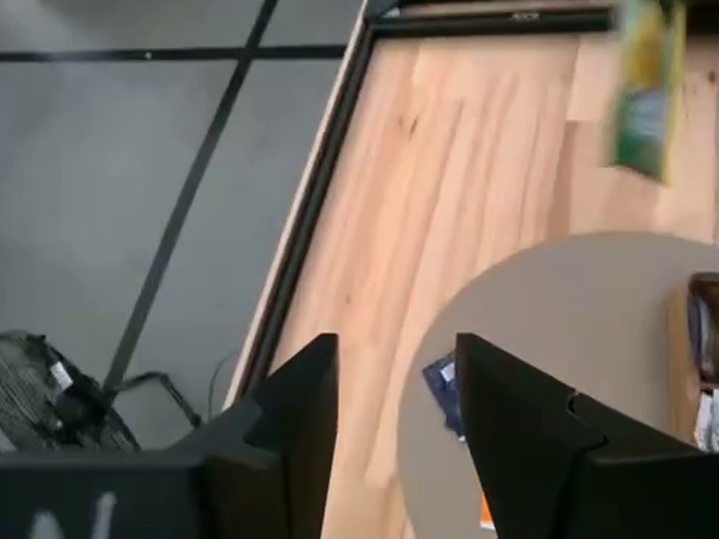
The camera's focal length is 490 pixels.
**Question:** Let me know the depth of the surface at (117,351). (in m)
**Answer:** 1.64 m

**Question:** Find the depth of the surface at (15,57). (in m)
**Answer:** 2.57 m

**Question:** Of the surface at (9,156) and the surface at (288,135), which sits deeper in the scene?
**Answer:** The surface at (9,156)

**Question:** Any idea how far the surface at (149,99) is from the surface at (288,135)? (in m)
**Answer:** 0.78 m

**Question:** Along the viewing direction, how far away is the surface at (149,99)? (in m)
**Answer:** 2.08 m

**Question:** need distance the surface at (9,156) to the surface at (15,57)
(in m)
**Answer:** 0.70 m

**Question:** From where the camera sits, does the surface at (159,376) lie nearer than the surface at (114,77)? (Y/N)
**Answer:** Y

